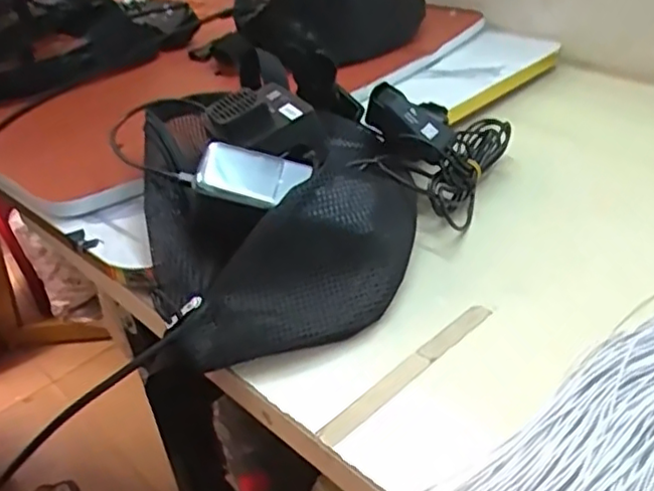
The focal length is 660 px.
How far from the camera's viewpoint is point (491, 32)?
2.531ft

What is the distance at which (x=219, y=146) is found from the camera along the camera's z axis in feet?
1.45

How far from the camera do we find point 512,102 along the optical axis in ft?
2.11

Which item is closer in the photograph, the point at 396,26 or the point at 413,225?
the point at 413,225

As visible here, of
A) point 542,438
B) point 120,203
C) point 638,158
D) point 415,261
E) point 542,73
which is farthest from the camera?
point 542,73

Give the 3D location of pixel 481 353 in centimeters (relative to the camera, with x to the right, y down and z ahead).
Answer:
(9.8, 6.9, 41.9)

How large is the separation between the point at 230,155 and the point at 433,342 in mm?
180

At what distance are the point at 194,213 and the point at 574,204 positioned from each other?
32.7 centimetres

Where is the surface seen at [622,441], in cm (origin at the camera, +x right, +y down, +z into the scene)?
(14.5, 9.6, 32.3)

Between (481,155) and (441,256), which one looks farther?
(481,155)

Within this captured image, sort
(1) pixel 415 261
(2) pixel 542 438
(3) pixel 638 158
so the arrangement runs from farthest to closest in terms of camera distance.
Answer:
(3) pixel 638 158 → (1) pixel 415 261 → (2) pixel 542 438

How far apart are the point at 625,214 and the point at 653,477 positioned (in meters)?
0.31

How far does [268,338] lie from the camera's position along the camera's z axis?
1.359 ft

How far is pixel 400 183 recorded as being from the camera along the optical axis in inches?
18.67

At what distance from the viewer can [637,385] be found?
35.7cm

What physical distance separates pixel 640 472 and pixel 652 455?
0.047 ft

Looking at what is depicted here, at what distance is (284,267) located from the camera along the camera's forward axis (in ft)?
1.37

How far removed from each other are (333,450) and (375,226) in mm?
156

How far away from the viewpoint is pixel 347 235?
0.43 meters

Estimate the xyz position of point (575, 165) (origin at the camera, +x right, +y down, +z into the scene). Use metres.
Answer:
(0.224, -0.072, 0.597)

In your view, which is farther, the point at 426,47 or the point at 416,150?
the point at 426,47

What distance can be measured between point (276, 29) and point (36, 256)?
902mm

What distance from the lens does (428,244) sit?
48.0cm
